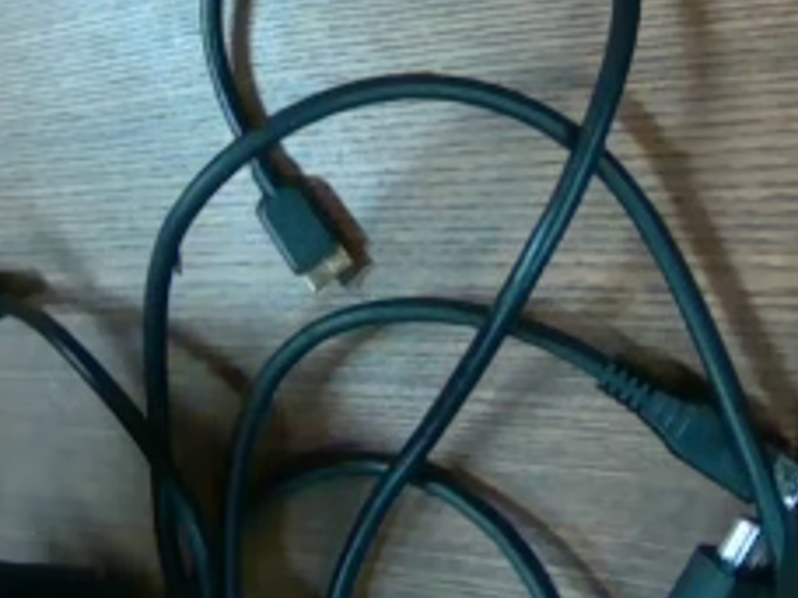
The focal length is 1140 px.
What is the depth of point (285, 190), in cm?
28.4
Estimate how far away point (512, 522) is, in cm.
26.1
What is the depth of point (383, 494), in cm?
26.6
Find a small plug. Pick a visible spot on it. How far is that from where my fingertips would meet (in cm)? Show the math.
Where the fingertips would meet: pixel (315, 561), depth ~ 9.5 cm
Small plug: pixel (295, 215), depth ~ 28.1 cm
Ahead = object depth - fingertip depth = 28.1 - 9.5 = 18.6 cm
Right of the fingertips ~ -0.5 cm
Down from the fingertips ~ -1.7 cm
Distance = sqrt(ahead**2 + right**2 + down**2) = sqrt(18.6**2 + (-0.5)**2 + (-1.7)**2) = 18.7 cm
